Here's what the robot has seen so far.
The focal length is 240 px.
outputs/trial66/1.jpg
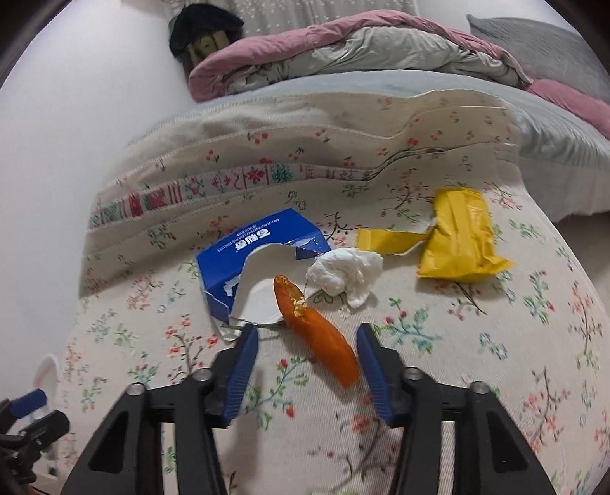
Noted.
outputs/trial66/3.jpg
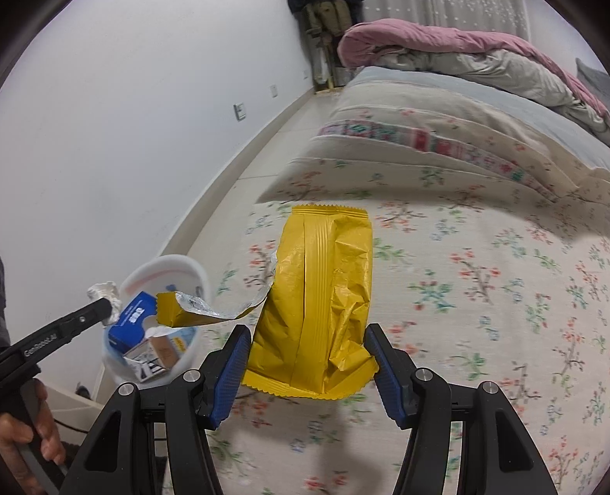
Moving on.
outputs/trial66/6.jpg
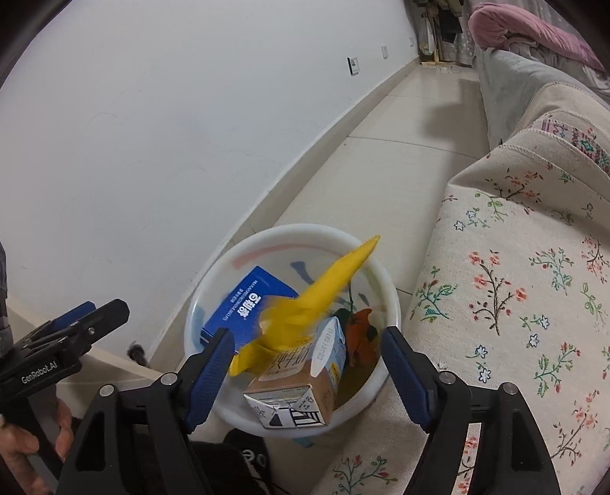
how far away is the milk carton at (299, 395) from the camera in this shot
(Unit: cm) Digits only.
11.7
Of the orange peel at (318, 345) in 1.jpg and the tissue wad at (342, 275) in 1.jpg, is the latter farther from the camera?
Yes.
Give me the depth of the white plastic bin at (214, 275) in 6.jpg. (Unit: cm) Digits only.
22.5
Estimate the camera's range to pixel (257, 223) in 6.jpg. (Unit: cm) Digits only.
65.6
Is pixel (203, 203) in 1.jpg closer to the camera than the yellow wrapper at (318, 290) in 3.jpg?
No.
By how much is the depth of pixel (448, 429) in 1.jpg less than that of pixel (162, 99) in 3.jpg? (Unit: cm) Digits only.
49.8
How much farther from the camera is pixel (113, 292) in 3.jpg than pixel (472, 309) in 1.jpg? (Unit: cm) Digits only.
5.1
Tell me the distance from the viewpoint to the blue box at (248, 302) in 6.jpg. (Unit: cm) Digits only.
21.4
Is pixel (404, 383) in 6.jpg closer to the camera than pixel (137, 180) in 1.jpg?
Yes.
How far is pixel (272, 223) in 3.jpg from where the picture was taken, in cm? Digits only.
26.9
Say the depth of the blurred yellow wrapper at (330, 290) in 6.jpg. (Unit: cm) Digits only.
16.2
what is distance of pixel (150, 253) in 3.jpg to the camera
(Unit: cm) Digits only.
62.4
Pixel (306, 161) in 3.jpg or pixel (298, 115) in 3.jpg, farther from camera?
pixel (298, 115) in 3.jpg
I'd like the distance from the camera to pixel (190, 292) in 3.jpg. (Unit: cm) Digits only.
33.9
